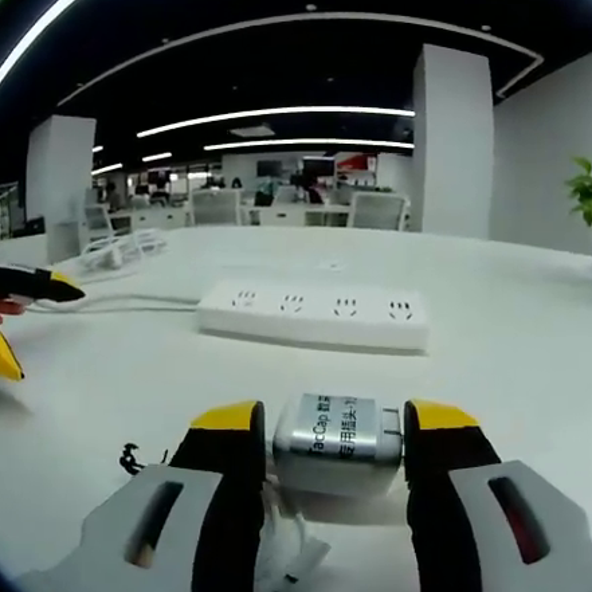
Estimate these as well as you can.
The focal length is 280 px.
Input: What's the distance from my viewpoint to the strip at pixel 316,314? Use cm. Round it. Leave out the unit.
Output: 23
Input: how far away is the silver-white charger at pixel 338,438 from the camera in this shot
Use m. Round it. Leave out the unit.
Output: 0.09
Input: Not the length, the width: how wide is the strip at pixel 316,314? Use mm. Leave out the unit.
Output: 57
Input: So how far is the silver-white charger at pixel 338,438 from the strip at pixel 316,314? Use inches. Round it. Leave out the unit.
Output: 6
